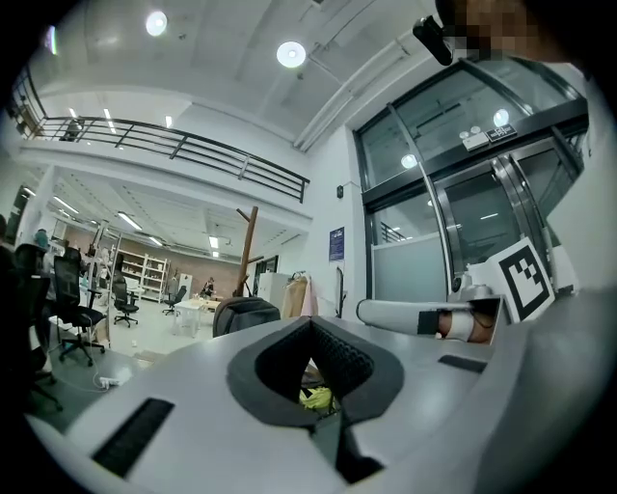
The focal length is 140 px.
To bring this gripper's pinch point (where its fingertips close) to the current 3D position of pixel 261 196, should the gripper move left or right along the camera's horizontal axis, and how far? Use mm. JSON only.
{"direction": "left", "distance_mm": 789}

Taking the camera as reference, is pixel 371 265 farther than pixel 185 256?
No

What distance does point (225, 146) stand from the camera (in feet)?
7.43

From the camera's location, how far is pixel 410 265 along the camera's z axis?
1481 mm

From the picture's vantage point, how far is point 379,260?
1835 millimetres

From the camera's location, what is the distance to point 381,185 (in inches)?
73.15

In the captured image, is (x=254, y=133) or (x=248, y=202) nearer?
(x=248, y=202)

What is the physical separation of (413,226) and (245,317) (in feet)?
6.24

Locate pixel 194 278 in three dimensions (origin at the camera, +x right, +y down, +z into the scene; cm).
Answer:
(-514.8, 143.8, 547.6)

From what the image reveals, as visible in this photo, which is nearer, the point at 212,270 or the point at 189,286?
the point at 189,286

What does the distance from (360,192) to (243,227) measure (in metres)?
2.83

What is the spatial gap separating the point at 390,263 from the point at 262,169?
2830 mm

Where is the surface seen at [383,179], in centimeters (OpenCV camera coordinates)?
(114.4, -102.6, 198.9)

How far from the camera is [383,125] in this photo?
2.09 metres

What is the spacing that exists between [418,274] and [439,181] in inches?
42.42

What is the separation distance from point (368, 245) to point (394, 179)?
3.164ft

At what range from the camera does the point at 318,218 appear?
2574 mm

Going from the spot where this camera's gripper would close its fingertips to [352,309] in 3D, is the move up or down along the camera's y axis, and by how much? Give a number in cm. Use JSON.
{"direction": "down", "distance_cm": 67.3}

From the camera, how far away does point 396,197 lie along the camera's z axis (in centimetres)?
174.1

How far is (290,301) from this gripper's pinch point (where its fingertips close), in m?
1.68

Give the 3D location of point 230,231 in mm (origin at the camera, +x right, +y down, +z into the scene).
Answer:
(-2149, -423, 3718)

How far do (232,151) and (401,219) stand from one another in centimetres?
317.5

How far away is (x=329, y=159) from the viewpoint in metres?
2.66

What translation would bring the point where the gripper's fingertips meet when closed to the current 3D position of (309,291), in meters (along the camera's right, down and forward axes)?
(0.003, 0.436, 1.411)

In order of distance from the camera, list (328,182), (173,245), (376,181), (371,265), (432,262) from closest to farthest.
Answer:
1. (432,262)
2. (371,265)
3. (376,181)
4. (328,182)
5. (173,245)

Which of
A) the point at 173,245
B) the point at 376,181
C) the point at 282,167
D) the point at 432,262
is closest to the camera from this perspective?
the point at 432,262

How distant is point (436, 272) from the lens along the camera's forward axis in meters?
1.22
